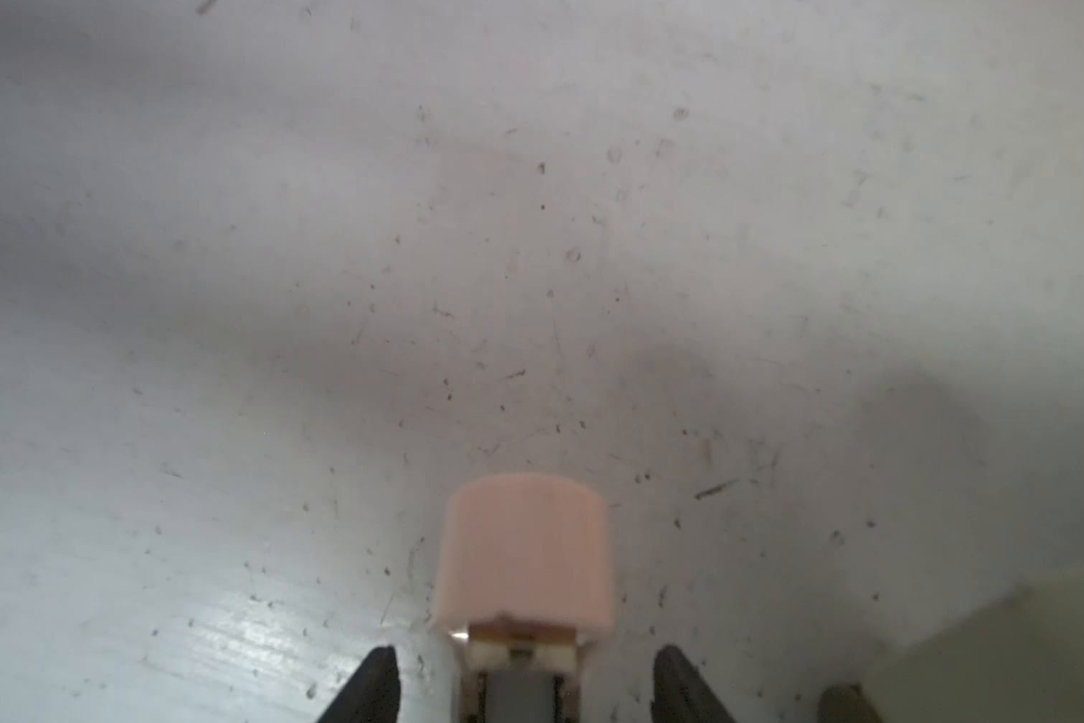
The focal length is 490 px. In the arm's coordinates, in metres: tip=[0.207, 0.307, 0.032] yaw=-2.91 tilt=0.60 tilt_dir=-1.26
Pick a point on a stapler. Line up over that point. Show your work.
Stapler: at (526, 560)
Spot straight below the gripper: (522, 664)
Gap right in the image ≈ 0.004 m
Gap up in the image ≈ 0.028 m
Image right, in the arm's axes = (cos(yaw), sin(yaw)) = (cos(-2.91), sin(-2.91)) = (-0.973, -0.230)
Image up, in the arm's axes = (-sin(yaw), cos(yaw)) = (0.230, -0.973)
Move = gap right × image right + gap up × image up = 0.004 × (-0.973, -0.230) + 0.028 × (0.230, -0.973) = (0.003, -0.028) m
Target = tip + move = (0.207, 0.307) + (0.003, -0.028) = (0.210, 0.279) m
Length of the move = √(0.003² + (-0.028)²) = 0.028 m
Lined up before moving (within 0.02 m)? 0.028 ≥ 0.02, so no
